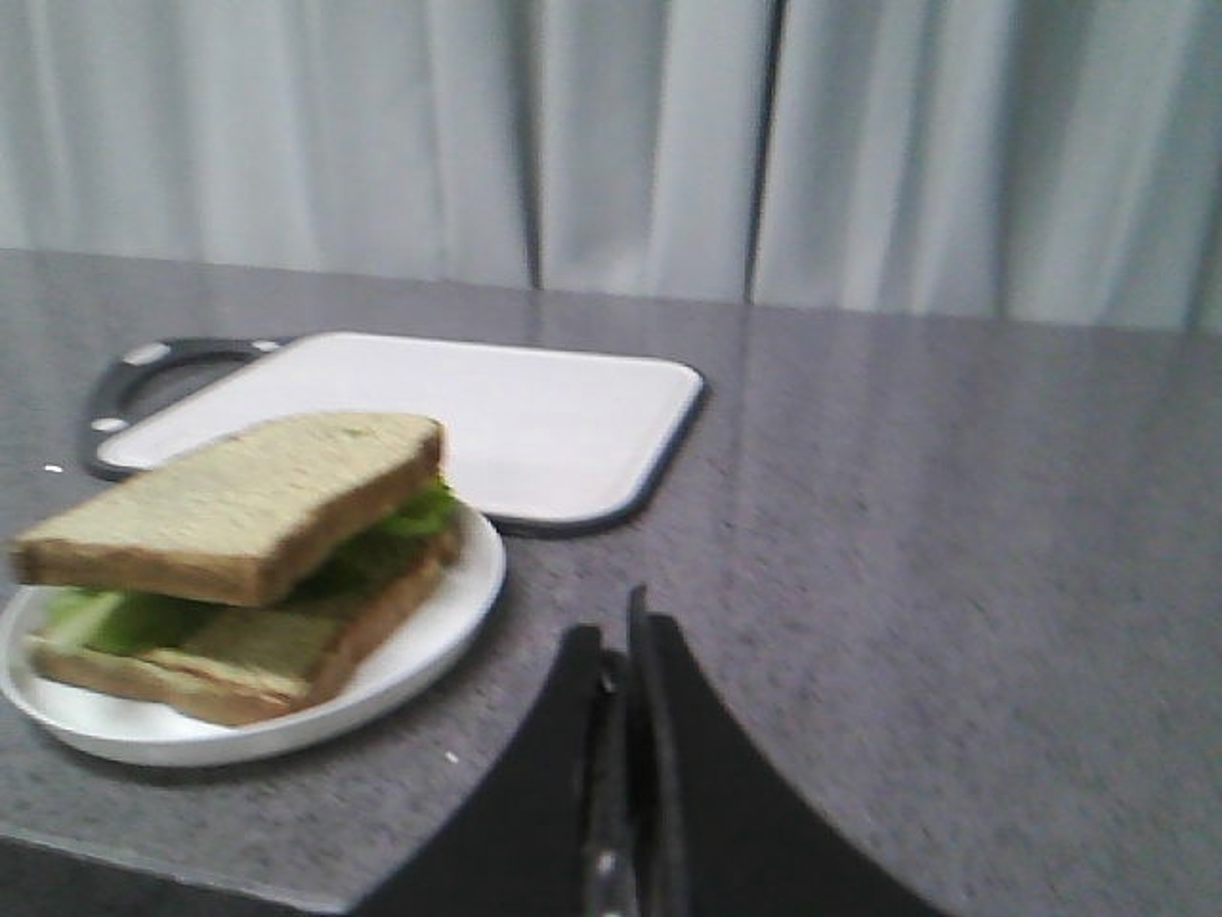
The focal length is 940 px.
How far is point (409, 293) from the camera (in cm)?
83.4
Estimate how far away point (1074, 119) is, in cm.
69.4
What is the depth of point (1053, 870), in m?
0.273
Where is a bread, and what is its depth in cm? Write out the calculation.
Pixel: (249, 511)
Endpoints: (90, 586), (441, 440)
Apparent span = sqrt((441 - 90)^2 + (586 - 440)^2) = 380 px
True span ≈ 13.6 cm
Distance from the camera = focal length * true span / apparent span = 940 * 13.6 / 380 = 33.6 cm
